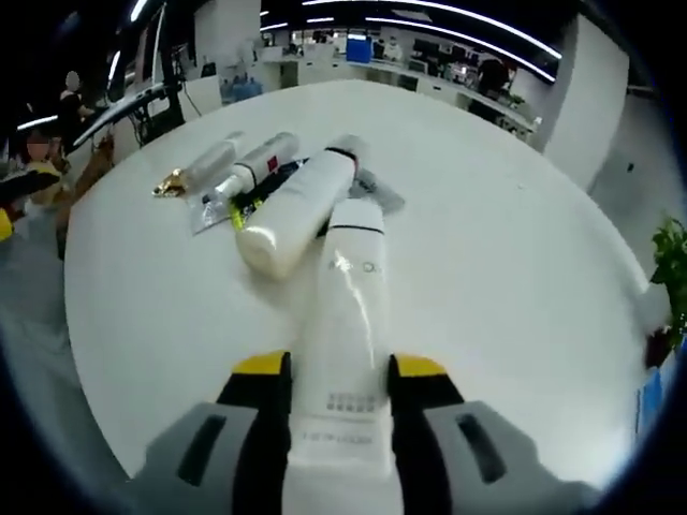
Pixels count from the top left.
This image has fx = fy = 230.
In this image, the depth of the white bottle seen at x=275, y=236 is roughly 5.3 inches.
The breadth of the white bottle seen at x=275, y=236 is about 1.6 inches.
